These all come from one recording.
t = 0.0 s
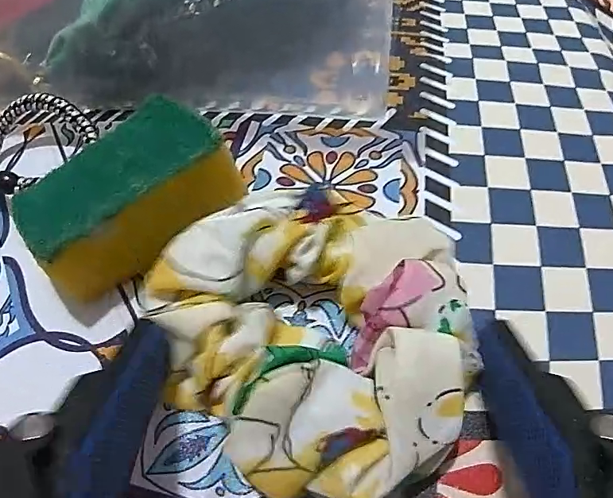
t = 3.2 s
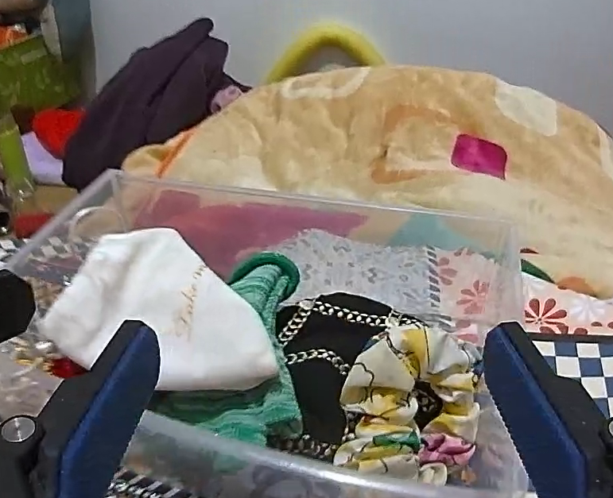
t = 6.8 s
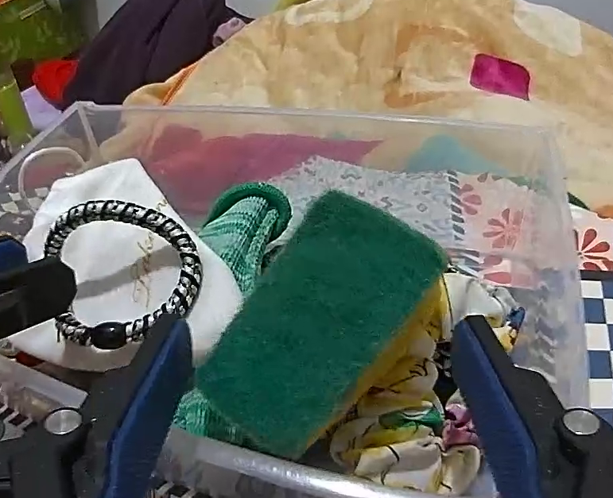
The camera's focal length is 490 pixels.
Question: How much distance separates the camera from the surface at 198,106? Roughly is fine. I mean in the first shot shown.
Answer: Estimated at 18 centimeters.

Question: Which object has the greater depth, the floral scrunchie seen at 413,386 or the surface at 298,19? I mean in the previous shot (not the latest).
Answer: The surface at 298,19 is farther.

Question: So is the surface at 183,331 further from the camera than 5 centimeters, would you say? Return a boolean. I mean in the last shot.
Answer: true

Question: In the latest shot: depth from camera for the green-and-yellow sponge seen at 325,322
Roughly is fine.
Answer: About 11 centimeters from the camera.

